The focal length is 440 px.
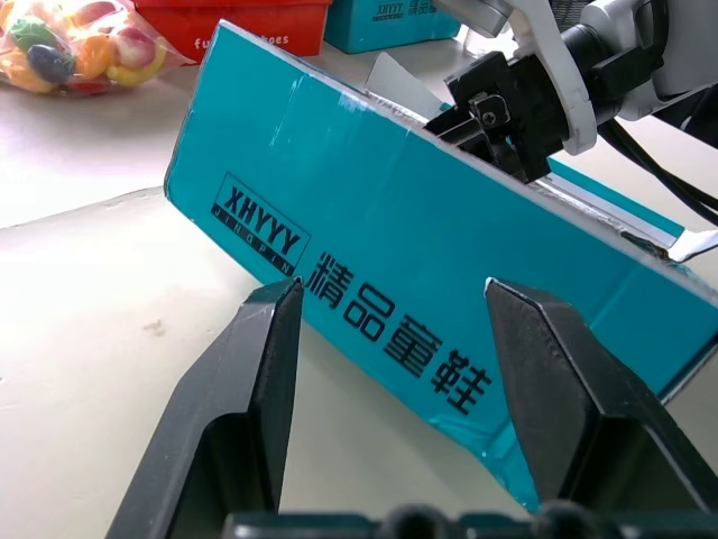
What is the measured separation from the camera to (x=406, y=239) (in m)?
0.155

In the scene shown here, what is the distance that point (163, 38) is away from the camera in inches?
15.63

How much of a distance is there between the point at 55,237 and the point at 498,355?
0.879 feet

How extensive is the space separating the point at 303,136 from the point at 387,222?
48mm

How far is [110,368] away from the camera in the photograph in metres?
0.206

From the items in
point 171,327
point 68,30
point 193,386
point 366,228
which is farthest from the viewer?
point 68,30

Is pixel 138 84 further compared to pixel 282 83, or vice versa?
pixel 138 84

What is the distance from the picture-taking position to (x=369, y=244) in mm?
164

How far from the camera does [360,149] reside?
0.160 meters

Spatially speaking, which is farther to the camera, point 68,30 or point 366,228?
point 68,30

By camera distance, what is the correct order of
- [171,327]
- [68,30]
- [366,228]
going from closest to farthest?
[366,228] → [171,327] → [68,30]

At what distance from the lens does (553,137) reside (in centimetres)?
19.2

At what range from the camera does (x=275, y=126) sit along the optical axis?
177 millimetres

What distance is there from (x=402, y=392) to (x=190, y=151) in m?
0.143

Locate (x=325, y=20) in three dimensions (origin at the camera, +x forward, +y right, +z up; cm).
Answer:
(50.5, -3.3, 29.1)

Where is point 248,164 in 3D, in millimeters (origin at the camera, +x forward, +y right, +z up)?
(187, -45, 46)

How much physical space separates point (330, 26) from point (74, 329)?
47.7 cm

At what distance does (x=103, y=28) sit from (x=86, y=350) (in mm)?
301

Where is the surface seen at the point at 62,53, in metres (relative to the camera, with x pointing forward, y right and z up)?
(0.356, -0.236, 0.179)

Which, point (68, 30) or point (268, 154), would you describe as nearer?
point (268, 154)

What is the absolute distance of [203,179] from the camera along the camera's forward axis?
20.2cm

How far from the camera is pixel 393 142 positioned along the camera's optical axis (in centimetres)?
15.2
